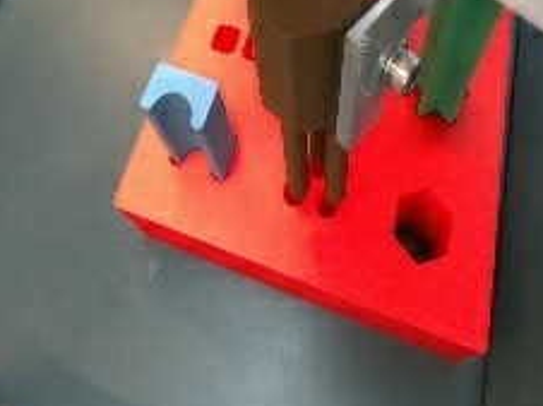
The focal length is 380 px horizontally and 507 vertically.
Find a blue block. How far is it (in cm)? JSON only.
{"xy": [186, 109], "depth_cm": 21.6}
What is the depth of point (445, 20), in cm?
18.8
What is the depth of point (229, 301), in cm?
26.3
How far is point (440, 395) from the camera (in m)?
0.234
